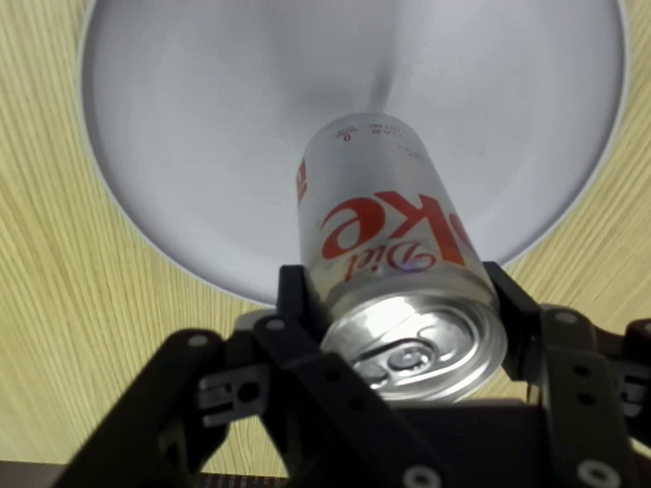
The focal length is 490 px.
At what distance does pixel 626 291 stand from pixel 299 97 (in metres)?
0.268

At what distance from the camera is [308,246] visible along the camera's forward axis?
160 millimetres

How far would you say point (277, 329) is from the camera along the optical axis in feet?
0.381

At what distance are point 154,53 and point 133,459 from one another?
20.1 cm

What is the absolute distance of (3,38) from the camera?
0.744 ft

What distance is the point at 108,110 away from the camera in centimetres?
24.3

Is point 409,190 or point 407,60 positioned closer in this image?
point 409,190

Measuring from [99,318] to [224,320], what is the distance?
0.322ft

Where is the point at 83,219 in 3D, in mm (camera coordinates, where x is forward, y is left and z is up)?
(307, 154, 15)

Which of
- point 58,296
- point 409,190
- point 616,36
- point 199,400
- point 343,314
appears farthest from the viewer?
point 58,296

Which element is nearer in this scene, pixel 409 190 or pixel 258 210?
pixel 409 190

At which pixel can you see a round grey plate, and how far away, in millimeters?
(185, 136), 261 millimeters

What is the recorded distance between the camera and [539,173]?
0.910 ft

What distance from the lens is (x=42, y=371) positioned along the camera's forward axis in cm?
42.8

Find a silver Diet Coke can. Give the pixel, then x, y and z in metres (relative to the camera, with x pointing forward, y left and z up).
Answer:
(381, 211), at (0.149, -0.017, 0.010)

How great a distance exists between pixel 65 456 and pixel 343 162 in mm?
557

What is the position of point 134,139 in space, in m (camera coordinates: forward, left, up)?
(0.258, 0.102, 0.056)

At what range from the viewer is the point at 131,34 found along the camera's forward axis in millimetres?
220

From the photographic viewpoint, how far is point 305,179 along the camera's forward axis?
0.188m
